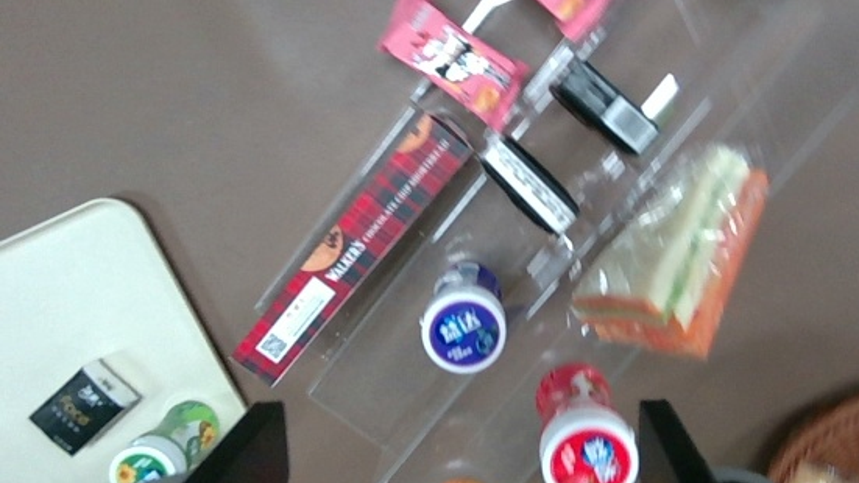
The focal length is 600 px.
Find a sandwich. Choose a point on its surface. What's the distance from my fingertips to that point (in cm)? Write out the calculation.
Where the fingertips would meet: at (468, 406), depth ≈ 15.5 cm
Sandwich: at (680, 267), depth ≈ 31.7 cm
Forward = object depth - fingertip depth = 31.7 - 15.5 = 16.2 cm
Right of the fingertips ≈ 10.2 cm
Down from the fingertips ≈ -1.8 cm
Distance = √(forward² + right² + down²) = √(16.2² + 10.2² + (-1.8)²) = 19.2 cm
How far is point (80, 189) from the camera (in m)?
0.54
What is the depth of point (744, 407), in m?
0.58
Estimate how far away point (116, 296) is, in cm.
55.4
